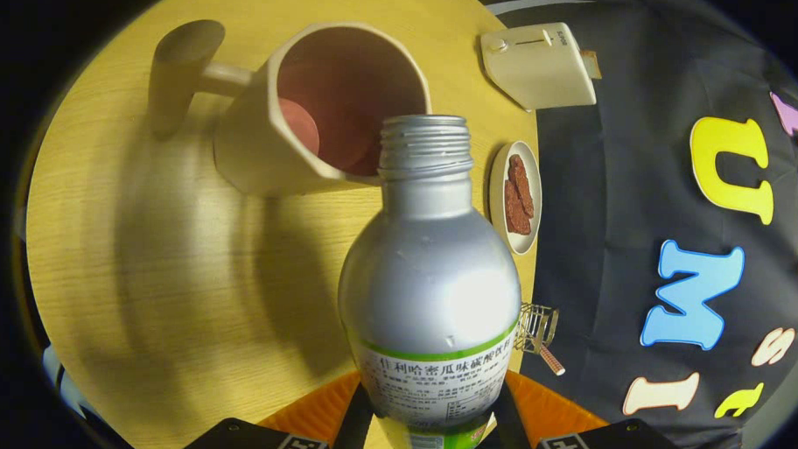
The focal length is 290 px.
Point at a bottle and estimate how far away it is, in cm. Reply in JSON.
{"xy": [430, 284], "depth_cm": 7.5}
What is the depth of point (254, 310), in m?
0.185
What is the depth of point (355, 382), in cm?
12.7
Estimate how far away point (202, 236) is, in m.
0.151
